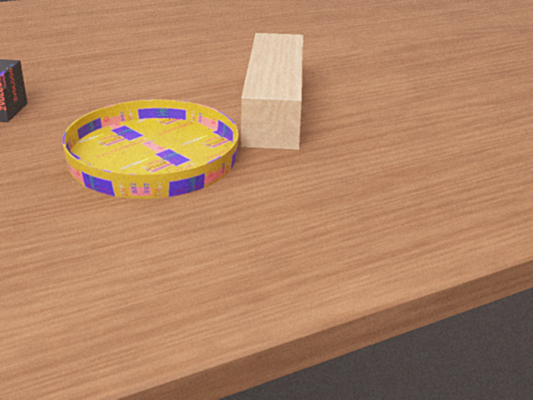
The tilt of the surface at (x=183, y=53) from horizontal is 0 degrees.
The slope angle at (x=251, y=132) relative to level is 90 degrees.
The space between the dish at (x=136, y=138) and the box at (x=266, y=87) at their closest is 0.5 cm.
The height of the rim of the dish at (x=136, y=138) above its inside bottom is 1.7 cm.
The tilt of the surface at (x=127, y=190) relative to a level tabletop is 84 degrees.
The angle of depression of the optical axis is 31 degrees.
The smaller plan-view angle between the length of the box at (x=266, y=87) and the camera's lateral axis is 87 degrees.
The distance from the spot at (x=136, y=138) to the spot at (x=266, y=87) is 12.1 cm.
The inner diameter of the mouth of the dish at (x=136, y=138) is 14.0 cm.
